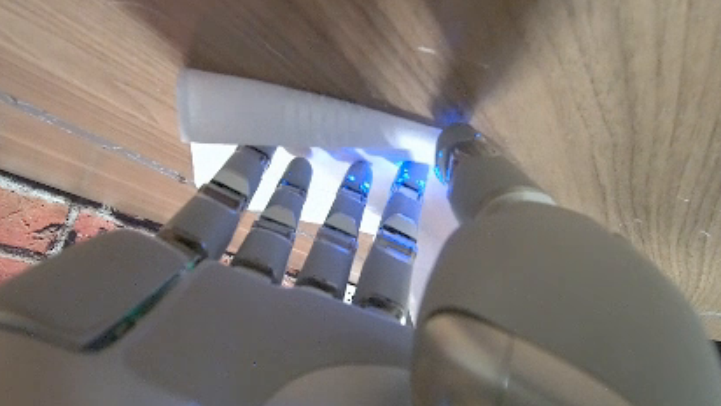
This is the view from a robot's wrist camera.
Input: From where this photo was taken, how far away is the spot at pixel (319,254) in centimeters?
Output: 12.0
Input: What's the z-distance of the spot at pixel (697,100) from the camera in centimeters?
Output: 9.2
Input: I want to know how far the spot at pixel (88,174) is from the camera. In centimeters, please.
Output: 25.7
